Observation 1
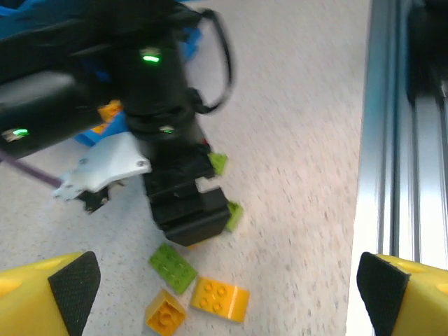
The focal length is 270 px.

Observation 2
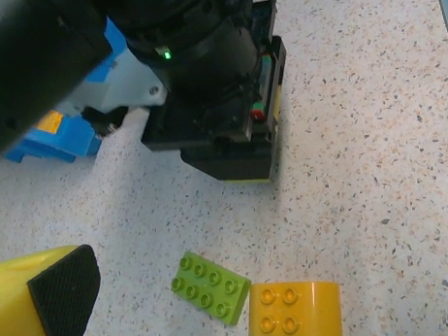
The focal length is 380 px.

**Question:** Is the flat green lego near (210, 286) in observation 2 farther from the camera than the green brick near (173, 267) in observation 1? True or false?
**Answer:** False.

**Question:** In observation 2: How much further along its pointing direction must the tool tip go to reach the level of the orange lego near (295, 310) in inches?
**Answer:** About 3.4 inches.

